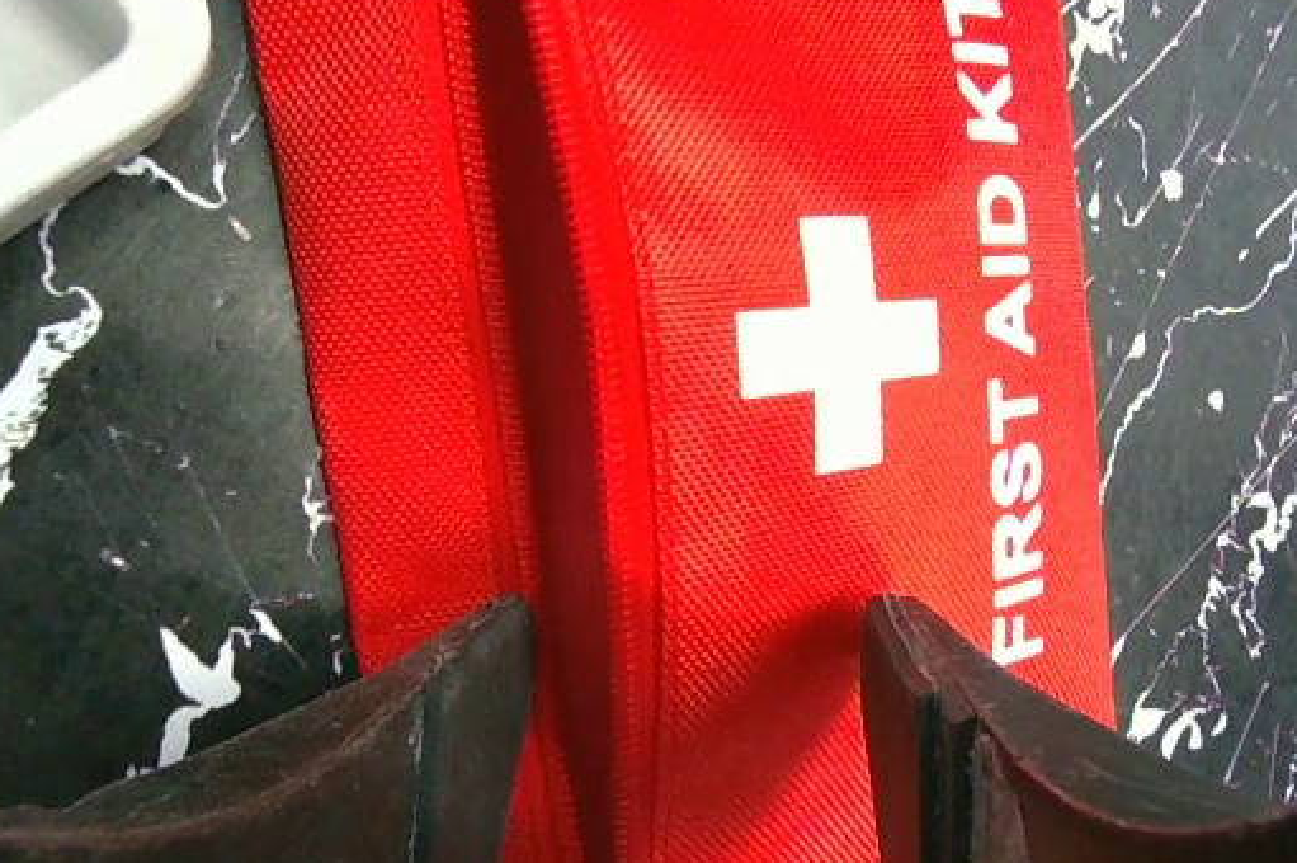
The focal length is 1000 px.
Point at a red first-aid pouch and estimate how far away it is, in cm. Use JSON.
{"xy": [678, 184], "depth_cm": 13.0}
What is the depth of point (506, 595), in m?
0.14
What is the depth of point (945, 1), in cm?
15.5
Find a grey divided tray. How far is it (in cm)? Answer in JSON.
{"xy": [69, 6], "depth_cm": 11.8}
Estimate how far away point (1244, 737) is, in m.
0.23
